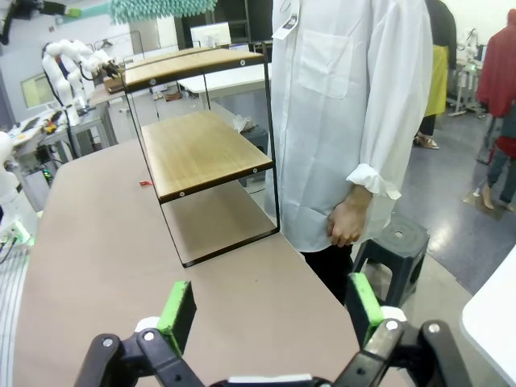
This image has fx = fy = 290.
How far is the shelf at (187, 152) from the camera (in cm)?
59.2
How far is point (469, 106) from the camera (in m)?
3.292
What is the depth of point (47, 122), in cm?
208.0
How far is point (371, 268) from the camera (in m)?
1.445
